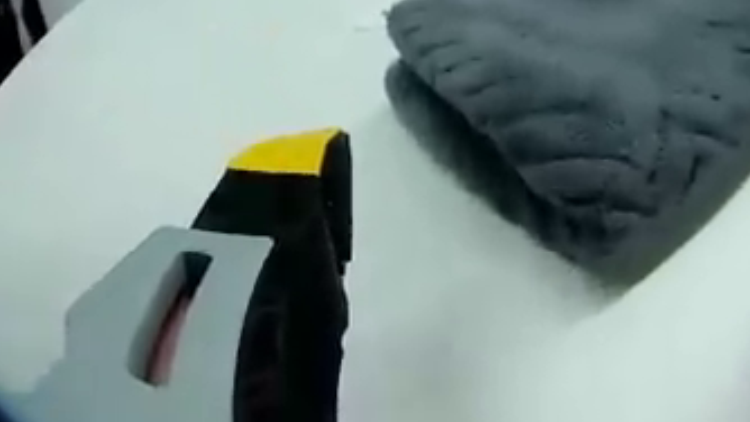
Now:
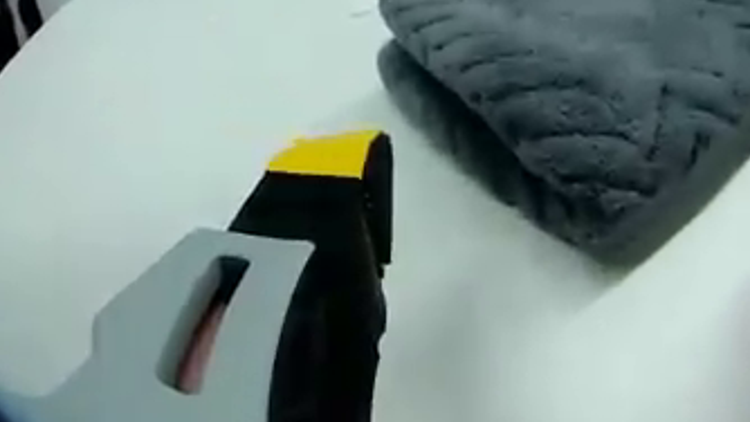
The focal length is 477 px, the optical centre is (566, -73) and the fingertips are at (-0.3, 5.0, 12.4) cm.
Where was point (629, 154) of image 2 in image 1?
[631, 176]
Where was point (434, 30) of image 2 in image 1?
[443, 53]
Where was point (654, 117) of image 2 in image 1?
[654, 140]
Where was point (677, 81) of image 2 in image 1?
[677, 105]
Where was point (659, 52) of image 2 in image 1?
[660, 76]
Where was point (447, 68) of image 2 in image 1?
[456, 91]
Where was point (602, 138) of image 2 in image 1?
[605, 161]
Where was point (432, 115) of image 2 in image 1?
[438, 135]
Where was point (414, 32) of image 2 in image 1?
[423, 55]
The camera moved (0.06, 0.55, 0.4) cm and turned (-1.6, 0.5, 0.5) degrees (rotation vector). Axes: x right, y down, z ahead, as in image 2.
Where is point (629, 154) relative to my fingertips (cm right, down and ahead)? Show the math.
Match in image 1: (631, 176)
Lens distortion: too large to triangulate
Depth ≈ 14.1 cm
Right of the camera ≈ 2.0 cm
Down from the camera ≈ 7.3 cm
Offset = (right, down, depth) − fingertips = (2.0, 7.3, 14.1) − (-0.3, 5.0, 12.4) = (2.3, 2.3, 1.7) cm
Would the fingertips close on that exact spot? no
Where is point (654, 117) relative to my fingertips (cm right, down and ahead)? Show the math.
Match in image 1: (654, 140)
Lens distortion: too large to triangulate
Depth ≈ 15.2 cm
Right of the camera ≈ 3.0 cm
Down from the camera ≈ 6.5 cm
Offset = (right, down, depth) − fingertips = (3.0, 6.5, 15.2) − (-0.3, 5.0, 12.4) = (3.3, 1.5, 2.8) cm
Would the fingertips close on that exact spot? no
